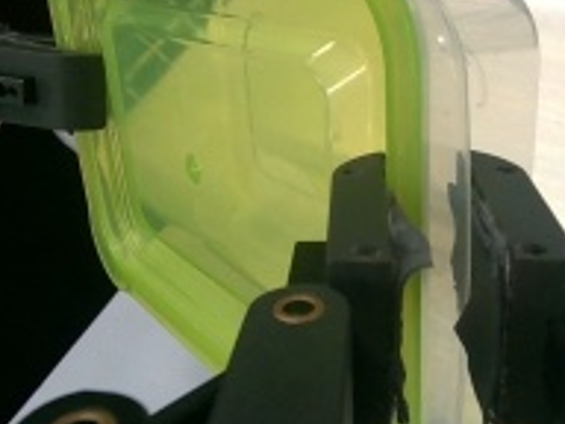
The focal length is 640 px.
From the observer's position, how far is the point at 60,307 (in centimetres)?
131.4

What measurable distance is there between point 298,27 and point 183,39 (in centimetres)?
4.3

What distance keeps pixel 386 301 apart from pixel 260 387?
20mm

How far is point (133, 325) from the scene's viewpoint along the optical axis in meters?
0.588

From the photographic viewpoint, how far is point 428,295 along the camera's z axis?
8.9cm

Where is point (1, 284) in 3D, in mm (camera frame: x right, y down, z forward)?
(-497, 127, 1236)

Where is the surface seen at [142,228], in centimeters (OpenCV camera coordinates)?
(-4.5, 0.5, 22.1)

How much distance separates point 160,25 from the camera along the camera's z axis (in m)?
0.182

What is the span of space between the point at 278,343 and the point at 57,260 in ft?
4.190

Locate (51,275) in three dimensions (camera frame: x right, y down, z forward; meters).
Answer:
(-0.425, 0.116, 1.277)

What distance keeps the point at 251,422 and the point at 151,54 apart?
0.152 metres

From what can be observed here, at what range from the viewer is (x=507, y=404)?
0.254 ft

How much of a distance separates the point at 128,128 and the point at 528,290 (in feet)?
0.527

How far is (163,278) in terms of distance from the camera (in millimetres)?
216

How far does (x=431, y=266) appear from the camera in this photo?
0.279 ft

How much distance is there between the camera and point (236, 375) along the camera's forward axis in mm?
61

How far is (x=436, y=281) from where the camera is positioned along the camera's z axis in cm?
8.9

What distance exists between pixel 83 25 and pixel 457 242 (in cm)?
15.5
